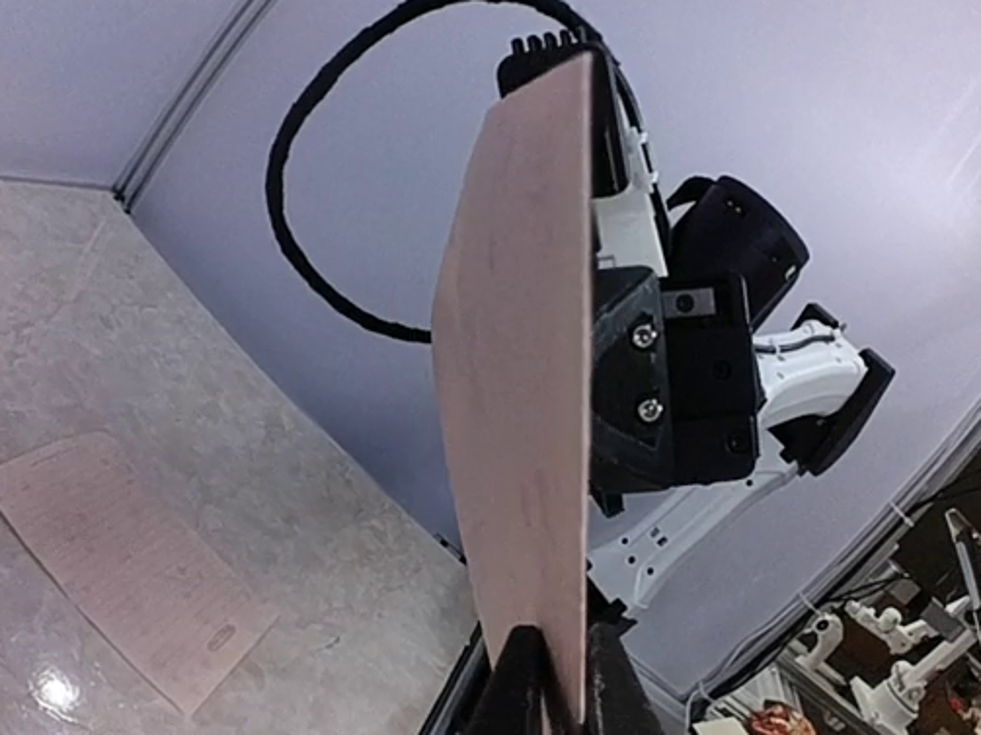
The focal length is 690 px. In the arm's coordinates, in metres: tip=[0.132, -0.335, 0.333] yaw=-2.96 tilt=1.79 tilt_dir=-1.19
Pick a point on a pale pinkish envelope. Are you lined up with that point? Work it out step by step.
Pale pinkish envelope: pixel (137, 572)
Where the gripper would land, going straight down: below the image
Error right in the image ≈ -0.105 m
Error up in the image ≈ 0.272 m
Image right, in the arm's axes = (cos(yaw), sin(yaw)) = (cos(-2.96), sin(-2.96)) = (-0.984, -0.181)
Image up, in the arm's axes = (-sin(yaw), cos(yaw)) = (0.181, -0.984)
Move = error right × image right + error up × image up = -0.105 × (-0.984, -0.181) + 0.272 × (0.181, -0.984) = (0.153, -0.249) m
Target = tip + move = (0.132, -0.335) + (0.153, -0.249) = (0.285, -0.584) m
Length of the move = √(0.153² + (-0.249)²) = 0.292 m
Lined up (within 0.02 m)? 0.292 ≥ 0.02, so no
